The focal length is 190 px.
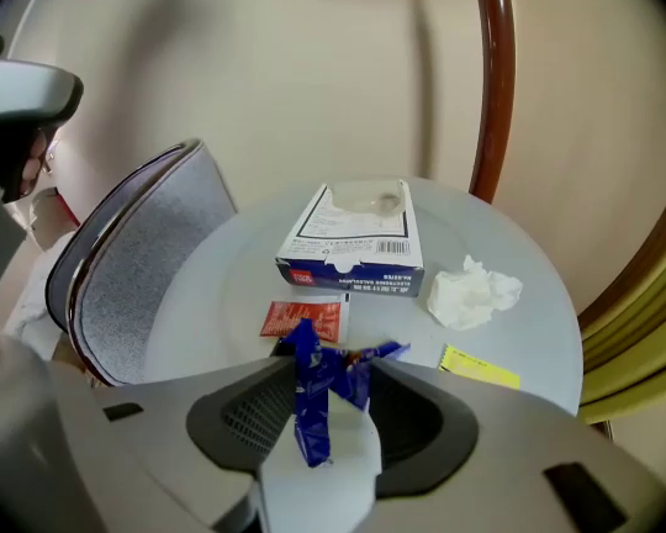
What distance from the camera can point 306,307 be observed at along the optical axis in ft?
0.52

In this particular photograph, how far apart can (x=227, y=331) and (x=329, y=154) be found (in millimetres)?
605

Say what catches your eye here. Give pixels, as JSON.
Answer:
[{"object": "crumpled blue wrapper", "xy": [316, 394]}]

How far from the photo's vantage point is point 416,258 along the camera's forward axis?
0.13 m

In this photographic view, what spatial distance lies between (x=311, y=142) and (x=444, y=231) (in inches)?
20.90

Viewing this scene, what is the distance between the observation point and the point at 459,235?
0.20 meters

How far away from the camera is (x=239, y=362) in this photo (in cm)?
13.9

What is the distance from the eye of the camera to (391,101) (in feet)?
1.43

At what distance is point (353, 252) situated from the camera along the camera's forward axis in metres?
0.15

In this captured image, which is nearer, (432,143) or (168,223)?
(168,223)

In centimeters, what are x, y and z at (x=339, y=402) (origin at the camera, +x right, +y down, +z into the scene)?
(0.5, 9.8, 11.7)

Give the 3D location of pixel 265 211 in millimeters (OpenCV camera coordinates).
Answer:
(-115, -93, 299)

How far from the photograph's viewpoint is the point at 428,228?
214 millimetres

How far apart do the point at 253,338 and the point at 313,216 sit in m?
0.14

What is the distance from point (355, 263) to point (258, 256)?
140mm

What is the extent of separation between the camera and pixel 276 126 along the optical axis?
49.2 centimetres

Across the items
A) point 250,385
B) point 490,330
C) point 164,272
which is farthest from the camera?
point 164,272

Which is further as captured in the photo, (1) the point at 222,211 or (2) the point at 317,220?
(1) the point at 222,211
